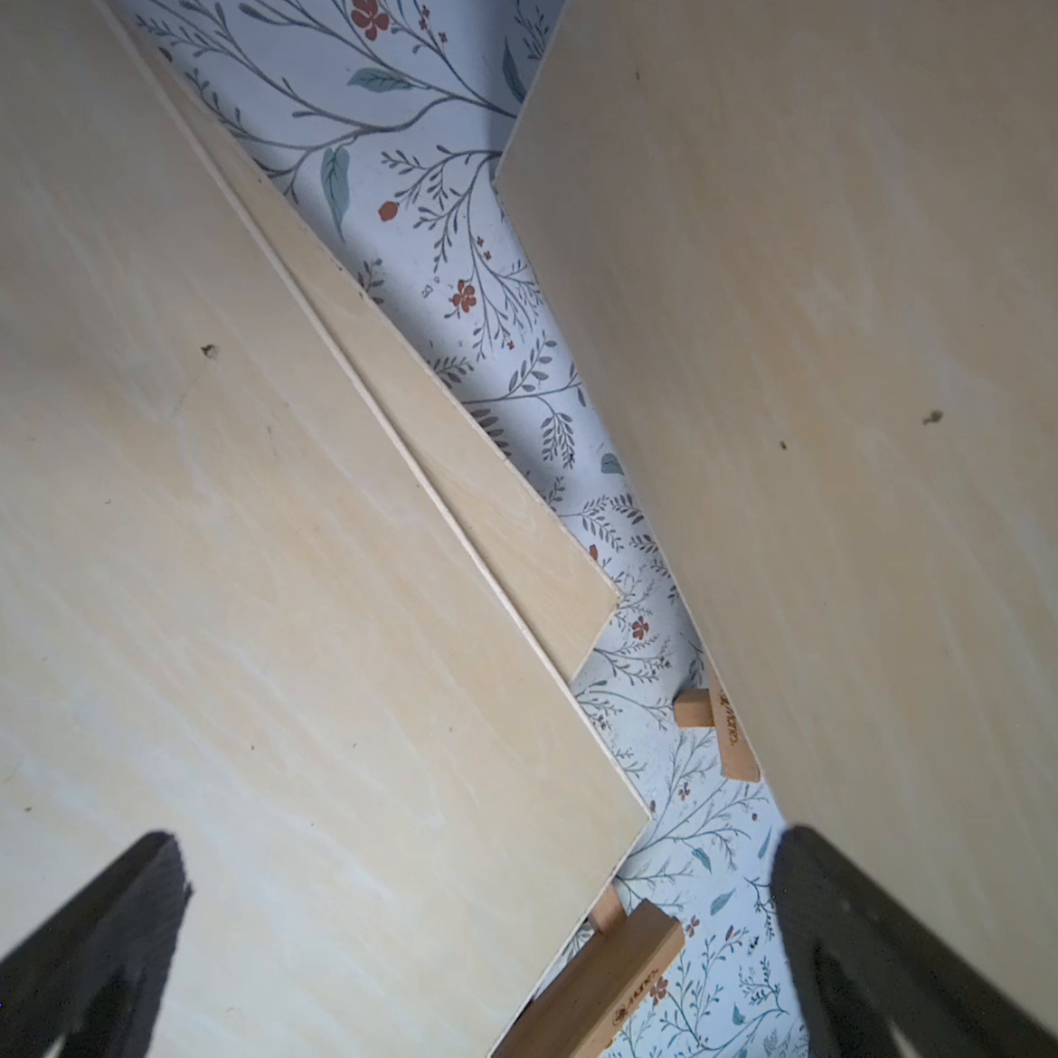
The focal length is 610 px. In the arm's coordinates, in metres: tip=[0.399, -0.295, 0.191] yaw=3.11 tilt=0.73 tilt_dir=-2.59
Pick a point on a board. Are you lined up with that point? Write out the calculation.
Board: at (929, 231)
Where the gripper would land if lowered vertically: (252, 663)
Gap right in the image ≈ 0.111 m
Gap up in the image ≈ 0.105 m
Image right, in the arm's axes = (cos(yaw), sin(yaw)) = (cos(3.11), sin(3.11)) = (-1.000, 0.032)
Image up, in the arm's axes = (-sin(yaw), cos(yaw)) = (-0.032, -1.000)
Move = gap right × image right + gap up × image up = 0.111 × (-1.000, 0.032) + 0.105 × (-0.032, -1.000) = (-0.114, -0.101) m
Target = tip + move = (0.399, -0.295) + (-0.114, -0.101) = (0.285, -0.396) m
Distance to move = √((-0.114)² + (-0.101)²) = 0.152 m
Lined up (within 0.02 m)? 0.152 ≥ 0.02, so no
